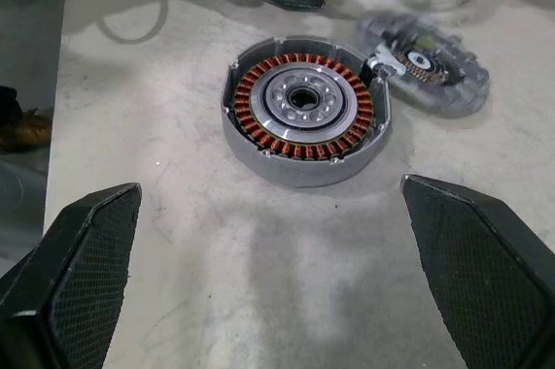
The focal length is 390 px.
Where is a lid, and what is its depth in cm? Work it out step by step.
Pixel: (426, 67)
Edges: (357, 30), (487, 95)
Apparent size = √((487 − 357)² + (95 − 30)²) = 145 px
True size ≈ 8.9 cm
Depth = focal length × true size / apparent size = 390 × 8.9 / 145 = 23.9 cm
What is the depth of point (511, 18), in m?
0.270
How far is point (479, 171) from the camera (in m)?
0.206
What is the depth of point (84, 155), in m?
0.219
